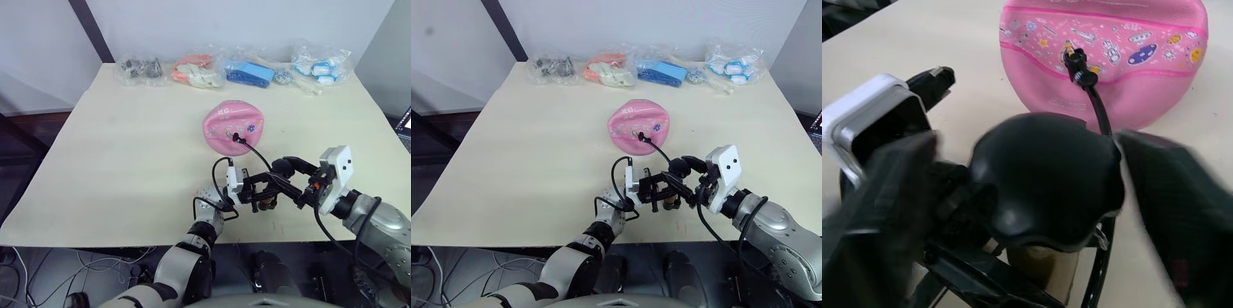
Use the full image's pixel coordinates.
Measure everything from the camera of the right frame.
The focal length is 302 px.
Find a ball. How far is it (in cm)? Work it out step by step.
Pixel: (1113, 38)
Edges: (999, 40), (1206, 47)
Size in pixels = √((1206 − 999)² + (47 − 40)²) = 207 px
True size ≈ 16.5 cm
Distance from the camera = focal length × true size / size in pixels = 302 × 16.5 / 207 = 24.1 cm
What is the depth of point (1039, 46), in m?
0.277
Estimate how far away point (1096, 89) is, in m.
0.263
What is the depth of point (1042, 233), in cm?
7.4
